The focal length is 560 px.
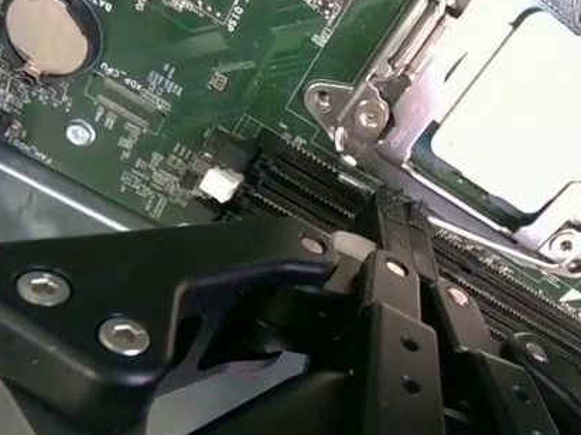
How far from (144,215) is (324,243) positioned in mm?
83

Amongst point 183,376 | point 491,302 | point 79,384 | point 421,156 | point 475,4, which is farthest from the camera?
point 491,302

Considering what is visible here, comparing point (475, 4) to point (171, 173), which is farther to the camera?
point (171, 173)

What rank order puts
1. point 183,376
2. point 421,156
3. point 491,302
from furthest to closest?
point 491,302 > point 421,156 > point 183,376

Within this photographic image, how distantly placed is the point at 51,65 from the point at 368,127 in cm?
8.3

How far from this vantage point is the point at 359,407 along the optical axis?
7.4 centimetres

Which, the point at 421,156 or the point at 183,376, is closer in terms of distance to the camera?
the point at 183,376

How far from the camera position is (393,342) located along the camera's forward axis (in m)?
0.088

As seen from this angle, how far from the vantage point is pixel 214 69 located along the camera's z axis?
15.3 cm

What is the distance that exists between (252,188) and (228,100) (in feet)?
0.081

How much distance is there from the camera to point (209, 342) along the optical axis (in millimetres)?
103

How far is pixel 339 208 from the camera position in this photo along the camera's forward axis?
0.547 feet

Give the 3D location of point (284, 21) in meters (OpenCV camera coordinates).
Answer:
(-0.001, -0.048, 0.144)

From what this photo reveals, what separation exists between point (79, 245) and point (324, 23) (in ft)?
0.287

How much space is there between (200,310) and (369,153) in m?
0.081

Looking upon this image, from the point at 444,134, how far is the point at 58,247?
0.323 ft

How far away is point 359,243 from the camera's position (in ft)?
0.426

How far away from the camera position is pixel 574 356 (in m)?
0.179

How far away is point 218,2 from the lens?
144mm

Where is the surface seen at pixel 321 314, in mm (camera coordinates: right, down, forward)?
(6, 19, 109)

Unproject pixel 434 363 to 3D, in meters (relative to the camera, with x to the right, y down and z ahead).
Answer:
(0.023, 0.024, 0.087)

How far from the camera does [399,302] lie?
0.104 meters

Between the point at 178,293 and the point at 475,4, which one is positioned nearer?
the point at 178,293
